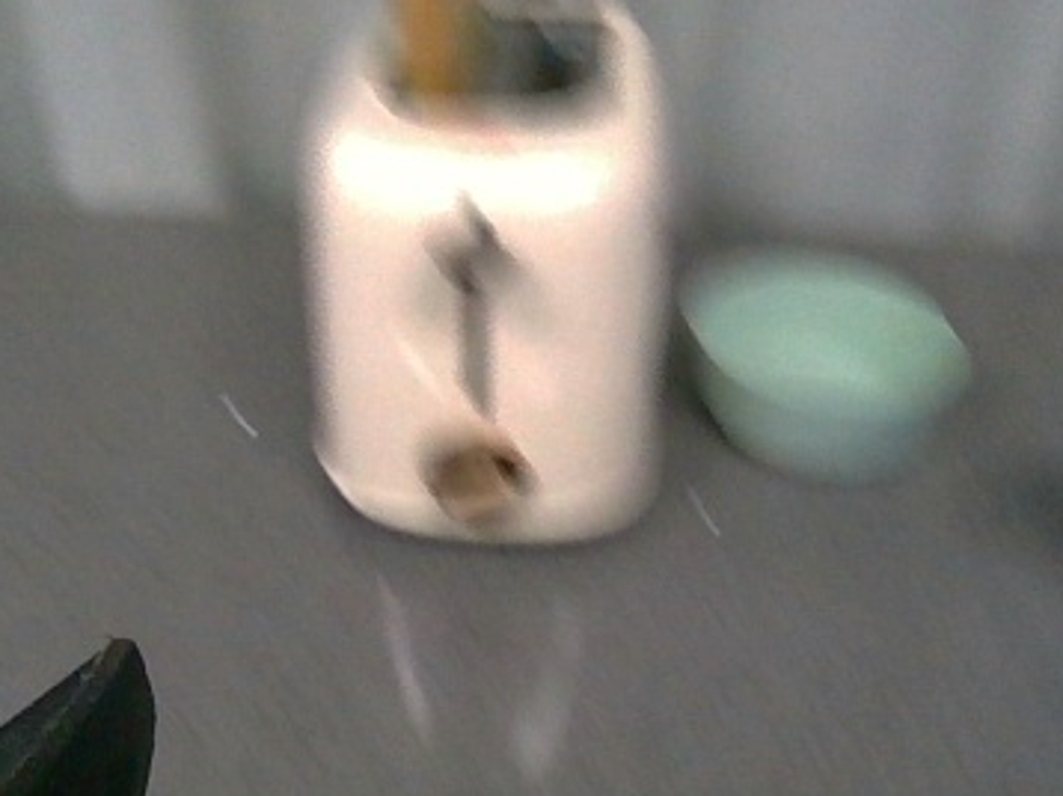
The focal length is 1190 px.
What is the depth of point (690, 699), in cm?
40.5
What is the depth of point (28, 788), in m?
0.08
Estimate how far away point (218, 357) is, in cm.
58.4
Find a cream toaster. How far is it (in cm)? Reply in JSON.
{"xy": [485, 233], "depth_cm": 37.5}
